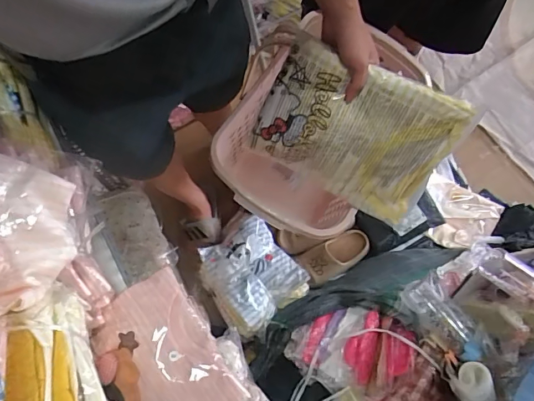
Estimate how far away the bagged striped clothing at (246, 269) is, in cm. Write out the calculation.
Endpoints: (198, 248), (264, 328)
Physical size ≈ 29.1 cm
Size in the image = √((264 − 198)² + (328 − 248)²) = 104 px
Focal length ≈ 430 px
Distance from the camera = focal length × physical size / size in the image = 430 × 29.1 / 104 = 120.3 cm
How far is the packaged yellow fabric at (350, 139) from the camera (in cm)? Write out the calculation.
Endpoints: (279, 71), (449, 154)
Physical size ≈ 30.0 cm
Size in the image = √((449 − 279)² + (154 − 71)²) = 189 px
Distance from the camera = focal length × physical size / size in the image = 430 × 30.0 / 189 = 68.3 cm
